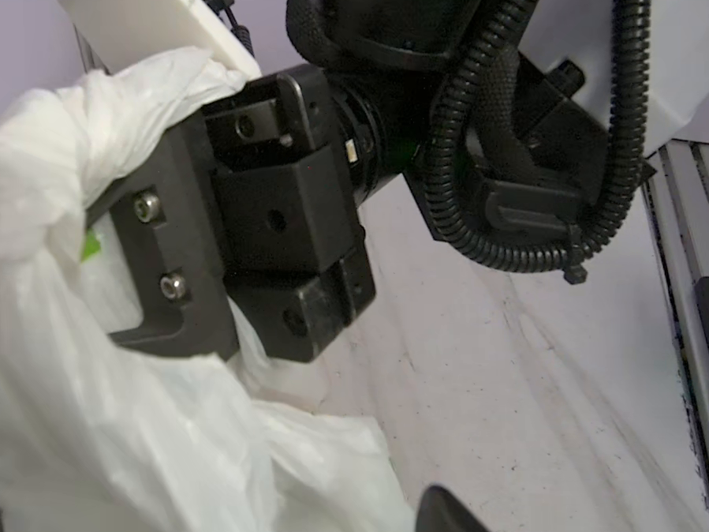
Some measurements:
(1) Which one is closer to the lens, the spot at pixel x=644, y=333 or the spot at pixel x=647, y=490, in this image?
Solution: The spot at pixel x=647, y=490.
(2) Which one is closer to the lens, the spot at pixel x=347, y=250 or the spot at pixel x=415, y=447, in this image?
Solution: The spot at pixel x=347, y=250.
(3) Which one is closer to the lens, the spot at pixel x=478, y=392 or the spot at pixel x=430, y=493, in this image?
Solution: The spot at pixel x=430, y=493.
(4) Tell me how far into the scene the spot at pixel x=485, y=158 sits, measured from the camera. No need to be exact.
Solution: ~19 centimeters.
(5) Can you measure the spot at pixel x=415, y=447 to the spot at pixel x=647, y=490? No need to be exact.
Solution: ~14 centimeters.
